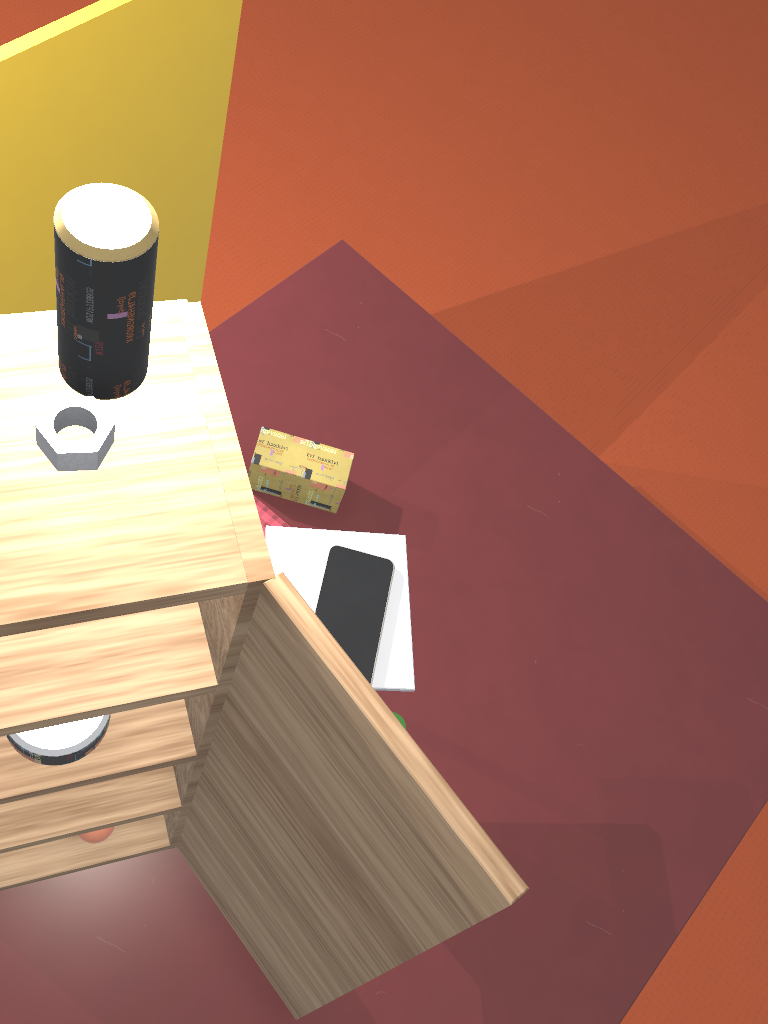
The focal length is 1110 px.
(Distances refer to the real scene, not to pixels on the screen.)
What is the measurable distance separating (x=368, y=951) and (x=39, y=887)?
0.51 m

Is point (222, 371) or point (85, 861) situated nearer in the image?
point (85, 861)

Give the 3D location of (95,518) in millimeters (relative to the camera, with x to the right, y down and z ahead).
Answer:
(-165, 4, 637)

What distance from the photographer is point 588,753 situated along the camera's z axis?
55.63 inches

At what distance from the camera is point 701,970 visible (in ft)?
6.92

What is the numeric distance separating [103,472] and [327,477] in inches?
31.34

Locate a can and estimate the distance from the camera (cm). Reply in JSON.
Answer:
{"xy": [104, 288], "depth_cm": 58.2}

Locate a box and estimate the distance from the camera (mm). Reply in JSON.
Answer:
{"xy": [299, 470], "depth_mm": 1438}

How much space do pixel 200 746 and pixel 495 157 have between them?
249.2 cm

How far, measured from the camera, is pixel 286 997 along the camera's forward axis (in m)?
1.17

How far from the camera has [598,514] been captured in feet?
5.23

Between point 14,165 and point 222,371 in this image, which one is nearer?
point 14,165

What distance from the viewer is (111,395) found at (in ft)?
2.19

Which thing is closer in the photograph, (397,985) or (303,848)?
(303,848)

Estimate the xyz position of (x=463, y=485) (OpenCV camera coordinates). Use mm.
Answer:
(112, -37, 1565)

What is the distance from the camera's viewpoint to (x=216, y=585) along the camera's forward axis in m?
0.63

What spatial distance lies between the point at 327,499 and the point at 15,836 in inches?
23.73

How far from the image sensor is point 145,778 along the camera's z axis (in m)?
1.08

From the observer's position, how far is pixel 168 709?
0.95 m
